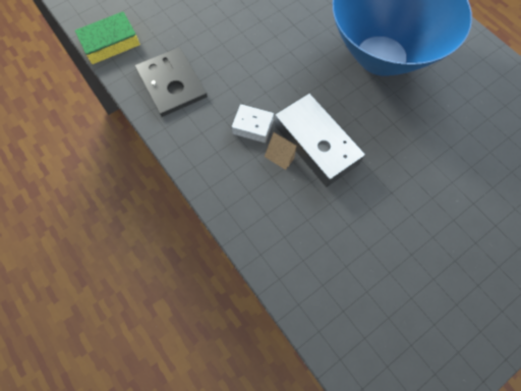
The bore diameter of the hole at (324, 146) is 2.4 cm.
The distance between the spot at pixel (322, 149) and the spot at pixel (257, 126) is 12.6 cm.
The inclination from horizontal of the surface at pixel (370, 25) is 54°.
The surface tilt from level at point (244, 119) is 0°.
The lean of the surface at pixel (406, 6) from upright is 33°.
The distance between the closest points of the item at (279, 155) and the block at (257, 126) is 1.5 cm.
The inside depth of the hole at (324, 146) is 1.6 cm.
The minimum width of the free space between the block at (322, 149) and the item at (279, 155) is 1.1 cm.
